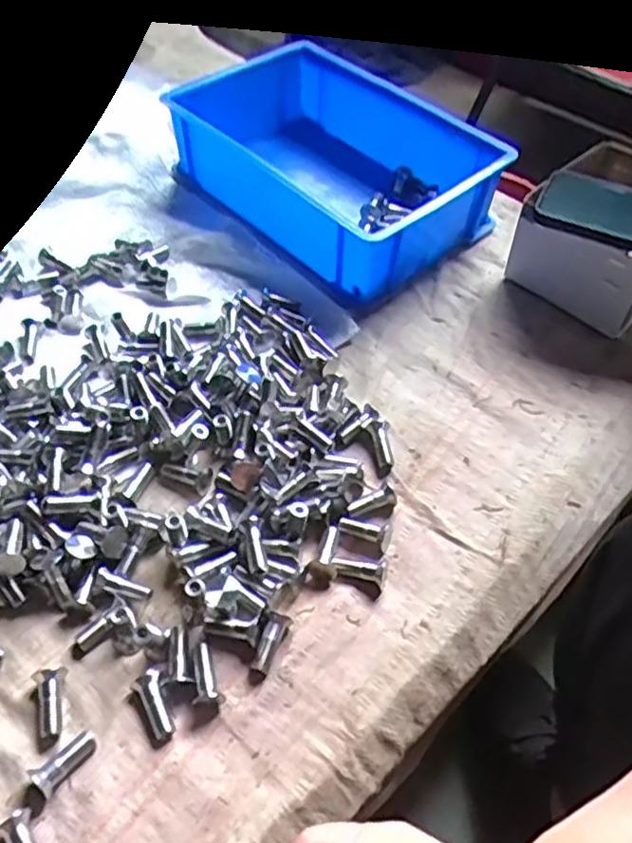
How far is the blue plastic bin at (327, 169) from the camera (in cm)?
68.6
